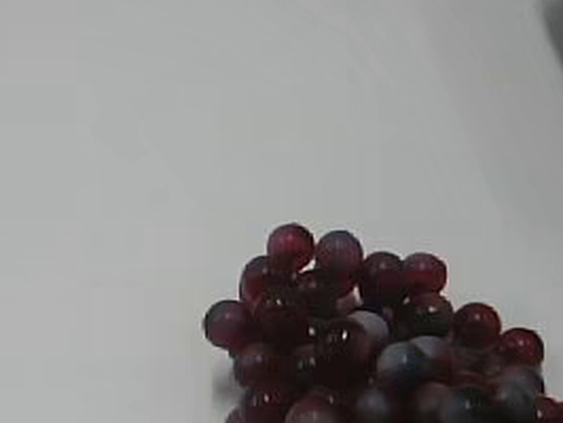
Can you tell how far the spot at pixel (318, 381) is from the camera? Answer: ~374 mm
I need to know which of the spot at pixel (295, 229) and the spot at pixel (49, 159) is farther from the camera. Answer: the spot at pixel (49, 159)
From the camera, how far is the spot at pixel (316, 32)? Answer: ~576 mm
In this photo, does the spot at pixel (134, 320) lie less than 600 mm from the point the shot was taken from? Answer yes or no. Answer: yes
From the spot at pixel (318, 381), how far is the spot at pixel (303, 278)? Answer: ~58 mm
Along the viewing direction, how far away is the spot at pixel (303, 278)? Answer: ~420 mm
